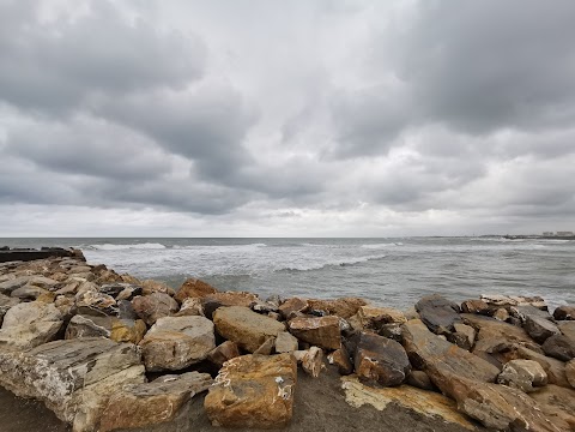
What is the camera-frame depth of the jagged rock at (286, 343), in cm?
387.1
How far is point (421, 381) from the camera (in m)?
3.62
